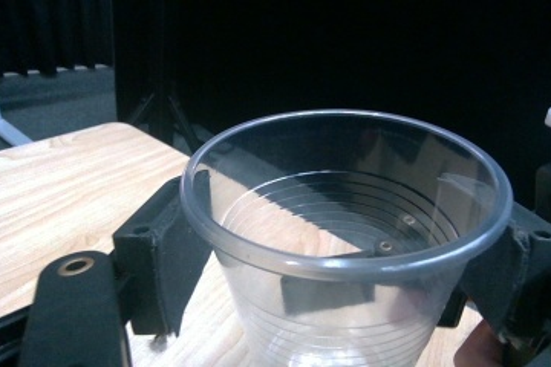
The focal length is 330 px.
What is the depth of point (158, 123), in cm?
140.6
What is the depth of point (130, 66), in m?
1.28
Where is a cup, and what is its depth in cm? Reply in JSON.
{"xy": [348, 202], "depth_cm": 14.2}
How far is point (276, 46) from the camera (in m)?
1.06
